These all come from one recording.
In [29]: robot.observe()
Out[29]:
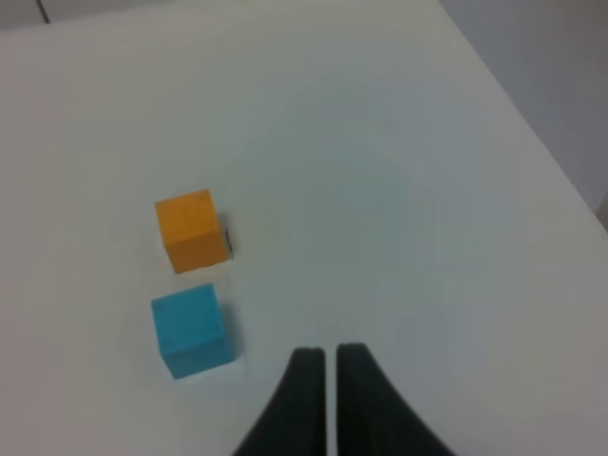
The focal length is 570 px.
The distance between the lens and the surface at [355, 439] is 8.6 cm.
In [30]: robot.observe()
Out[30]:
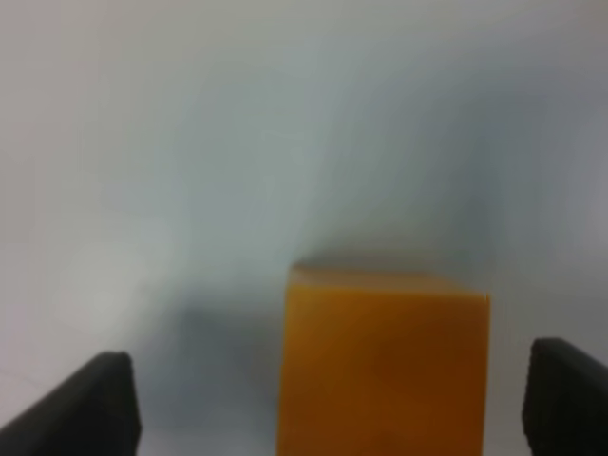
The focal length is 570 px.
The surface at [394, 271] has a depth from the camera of 14.7 cm.
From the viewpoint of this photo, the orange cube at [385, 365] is 10.6 cm away.
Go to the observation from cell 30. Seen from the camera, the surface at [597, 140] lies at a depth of 14.8 cm.
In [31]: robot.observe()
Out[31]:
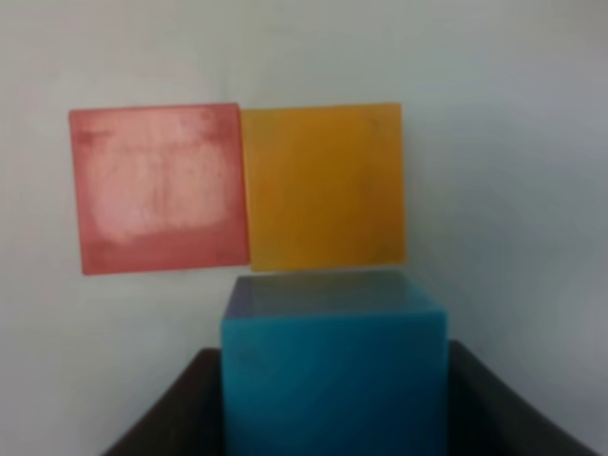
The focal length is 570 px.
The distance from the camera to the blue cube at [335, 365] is 10.8 cm.
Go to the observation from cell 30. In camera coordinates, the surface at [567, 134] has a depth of 14.8 cm.
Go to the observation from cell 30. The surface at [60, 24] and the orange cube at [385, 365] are 11.5 cm apart.
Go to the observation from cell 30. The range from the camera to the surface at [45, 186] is 14.6 cm.
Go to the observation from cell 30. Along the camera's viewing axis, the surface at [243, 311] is 14.7 cm out.
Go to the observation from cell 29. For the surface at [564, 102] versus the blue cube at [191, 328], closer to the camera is the blue cube at [191, 328].
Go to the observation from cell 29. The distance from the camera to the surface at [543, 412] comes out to 35.1 cm.
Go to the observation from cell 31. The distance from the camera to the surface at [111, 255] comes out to 14.4 cm.
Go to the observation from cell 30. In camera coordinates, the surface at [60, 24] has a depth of 14.5 cm.
